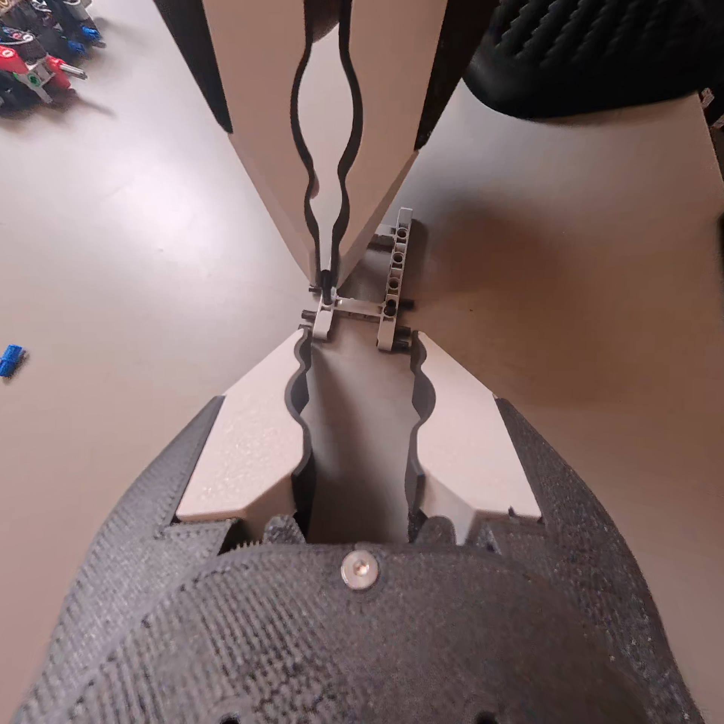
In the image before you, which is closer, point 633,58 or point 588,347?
point 588,347

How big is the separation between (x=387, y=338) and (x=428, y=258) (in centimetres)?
5.8

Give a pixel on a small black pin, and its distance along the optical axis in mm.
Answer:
[325, 279], 143 mm

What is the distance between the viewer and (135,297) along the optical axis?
16.3 centimetres

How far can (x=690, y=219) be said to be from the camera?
186 millimetres

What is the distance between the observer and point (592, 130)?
20.5cm

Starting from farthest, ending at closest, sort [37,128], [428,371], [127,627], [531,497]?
[37,128] > [428,371] > [531,497] > [127,627]

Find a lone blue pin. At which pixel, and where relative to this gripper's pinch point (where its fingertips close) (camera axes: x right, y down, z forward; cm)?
(11, 358), offset (-17.0, 1.3, -0.5)

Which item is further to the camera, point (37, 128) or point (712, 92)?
point (712, 92)

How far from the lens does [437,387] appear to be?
0.320 ft

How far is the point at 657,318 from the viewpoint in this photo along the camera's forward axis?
0.166 metres

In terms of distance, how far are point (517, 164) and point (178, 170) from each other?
0.214m

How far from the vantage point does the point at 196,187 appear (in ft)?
0.604

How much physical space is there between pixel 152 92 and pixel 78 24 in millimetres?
76

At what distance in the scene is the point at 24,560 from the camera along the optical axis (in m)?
0.127

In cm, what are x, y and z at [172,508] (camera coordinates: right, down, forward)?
(-3.9, 3.0, 6.3)

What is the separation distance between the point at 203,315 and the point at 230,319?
0.59 inches

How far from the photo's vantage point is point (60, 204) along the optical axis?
178mm

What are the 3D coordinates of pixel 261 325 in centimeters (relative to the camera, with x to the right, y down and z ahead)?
(-5.3, -1.9, 16.0)
